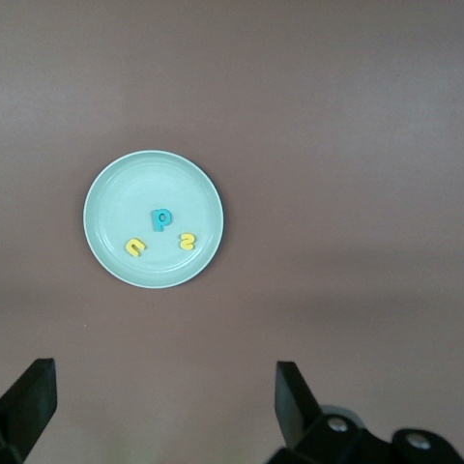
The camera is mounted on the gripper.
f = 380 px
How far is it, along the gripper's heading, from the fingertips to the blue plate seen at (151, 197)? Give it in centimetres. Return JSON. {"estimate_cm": 39.2}
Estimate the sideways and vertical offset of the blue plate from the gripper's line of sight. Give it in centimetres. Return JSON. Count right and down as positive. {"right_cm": -4.7, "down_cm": -6.7}
